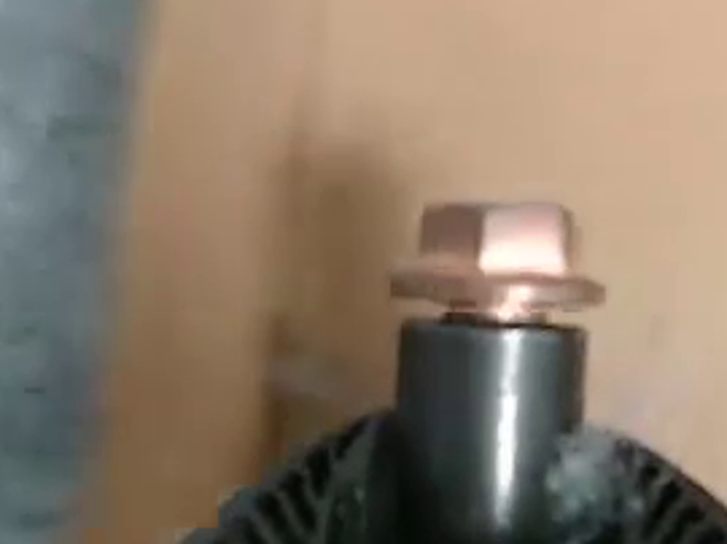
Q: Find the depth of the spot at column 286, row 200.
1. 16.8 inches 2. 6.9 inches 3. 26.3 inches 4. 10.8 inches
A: 2
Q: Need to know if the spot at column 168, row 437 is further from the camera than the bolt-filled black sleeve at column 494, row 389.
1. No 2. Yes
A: 2
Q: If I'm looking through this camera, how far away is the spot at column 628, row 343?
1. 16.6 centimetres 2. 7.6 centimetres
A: 1
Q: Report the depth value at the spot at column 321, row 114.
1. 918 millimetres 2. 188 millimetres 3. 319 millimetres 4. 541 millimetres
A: 2
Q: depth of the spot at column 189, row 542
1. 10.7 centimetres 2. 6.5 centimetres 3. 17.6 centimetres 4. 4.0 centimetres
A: 1
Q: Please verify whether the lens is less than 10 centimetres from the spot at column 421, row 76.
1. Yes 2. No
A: 2
